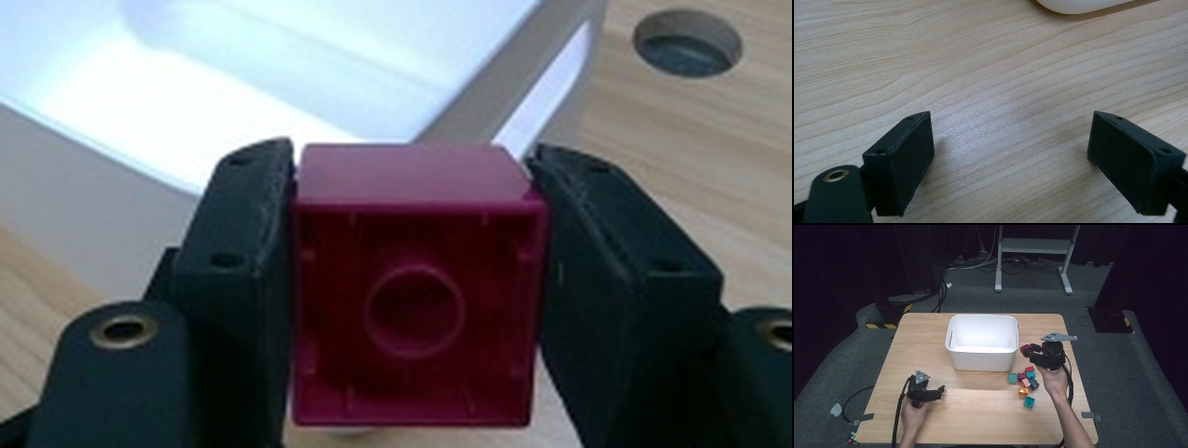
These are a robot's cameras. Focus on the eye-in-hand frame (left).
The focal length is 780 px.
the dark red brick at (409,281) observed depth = 0.10 m
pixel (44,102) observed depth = 0.37 m
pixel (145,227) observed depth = 0.19 m
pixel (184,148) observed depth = 0.35 m
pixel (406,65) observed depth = 0.36 m
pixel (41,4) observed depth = 0.35 m
